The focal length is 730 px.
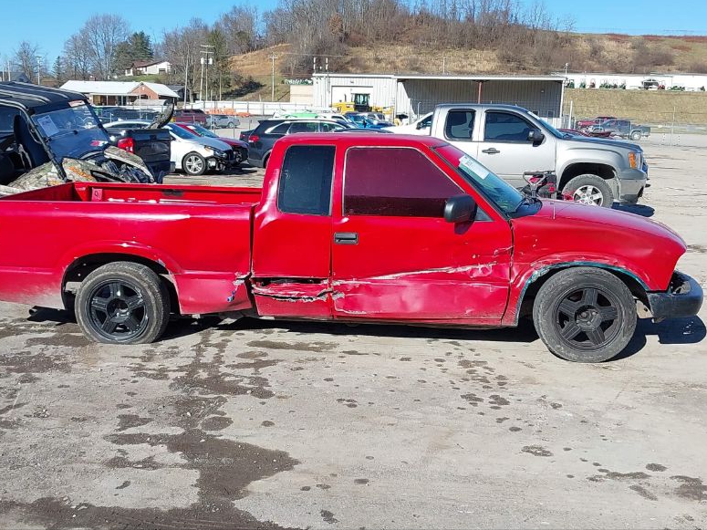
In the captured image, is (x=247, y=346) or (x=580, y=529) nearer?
(x=580, y=529)

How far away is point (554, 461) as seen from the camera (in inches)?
164

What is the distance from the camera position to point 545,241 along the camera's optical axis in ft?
18.1

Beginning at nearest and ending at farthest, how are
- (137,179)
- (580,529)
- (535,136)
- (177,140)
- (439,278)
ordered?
(580,529)
(439,278)
(137,179)
(535,136)
(177,140)

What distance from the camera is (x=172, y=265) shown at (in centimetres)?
576

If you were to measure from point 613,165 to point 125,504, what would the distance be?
10.8 m

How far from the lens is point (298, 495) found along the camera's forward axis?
3.79 metres

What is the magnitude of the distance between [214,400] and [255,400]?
0.90 ft

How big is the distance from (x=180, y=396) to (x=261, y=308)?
1.06 metres

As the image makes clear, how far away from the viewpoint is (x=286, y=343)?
6.10 metres

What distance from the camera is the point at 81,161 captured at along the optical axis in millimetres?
9596

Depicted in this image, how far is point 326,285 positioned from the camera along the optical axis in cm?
566

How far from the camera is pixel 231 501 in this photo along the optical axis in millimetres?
3716

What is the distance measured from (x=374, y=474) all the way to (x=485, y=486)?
59 cm

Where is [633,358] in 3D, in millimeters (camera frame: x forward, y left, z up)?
(5844, -2219, -744)

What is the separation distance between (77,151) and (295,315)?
5852 mm

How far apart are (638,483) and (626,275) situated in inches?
80.7

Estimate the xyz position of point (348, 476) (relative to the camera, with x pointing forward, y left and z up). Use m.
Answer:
(3.98, 0.03, -1.15)

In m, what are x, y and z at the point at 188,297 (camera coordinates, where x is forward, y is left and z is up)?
(5.82, 1.32, -0.26)

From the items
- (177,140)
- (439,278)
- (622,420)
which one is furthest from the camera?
(177,140)

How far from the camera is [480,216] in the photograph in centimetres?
552

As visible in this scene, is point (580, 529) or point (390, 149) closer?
point (580, 529)

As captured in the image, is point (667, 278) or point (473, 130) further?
point (473, 130)
